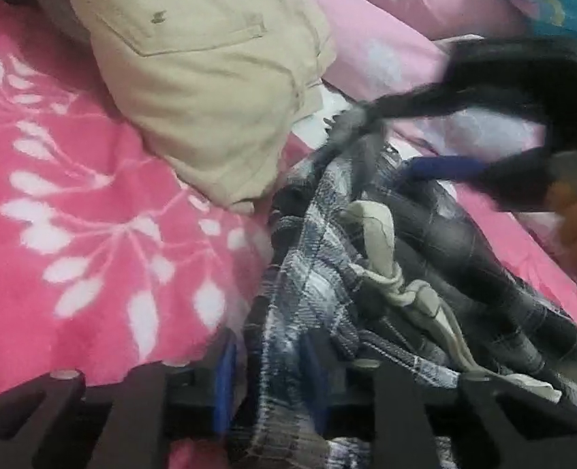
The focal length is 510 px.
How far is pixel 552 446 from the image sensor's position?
0.224 ft

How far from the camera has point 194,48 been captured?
245 mm

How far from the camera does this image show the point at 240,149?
266mm

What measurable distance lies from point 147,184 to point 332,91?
13.81 inches

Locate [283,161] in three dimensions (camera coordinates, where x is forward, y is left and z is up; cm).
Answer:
(31.5, 0.3, 4.5)

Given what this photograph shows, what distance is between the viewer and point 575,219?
0.927 feet

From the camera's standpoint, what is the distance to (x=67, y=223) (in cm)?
16.4

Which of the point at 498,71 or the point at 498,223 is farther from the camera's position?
the point at 498,223

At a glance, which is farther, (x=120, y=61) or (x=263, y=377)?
(x=120, y=61)

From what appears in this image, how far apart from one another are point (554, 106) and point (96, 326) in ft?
0.927

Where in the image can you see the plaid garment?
[404,293]

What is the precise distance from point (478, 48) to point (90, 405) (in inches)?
11.01

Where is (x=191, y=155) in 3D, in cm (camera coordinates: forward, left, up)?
(24.3, 4.7, 3.9)

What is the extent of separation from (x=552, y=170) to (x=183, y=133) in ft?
0.770

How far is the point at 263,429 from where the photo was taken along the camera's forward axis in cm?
12.8

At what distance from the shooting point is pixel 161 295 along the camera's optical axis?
0.167 meters

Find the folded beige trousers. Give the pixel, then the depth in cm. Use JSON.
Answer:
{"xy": [178, 27], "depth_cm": 23.7}

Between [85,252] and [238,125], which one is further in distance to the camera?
[238,125]

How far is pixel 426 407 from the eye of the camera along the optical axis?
97 millimetres
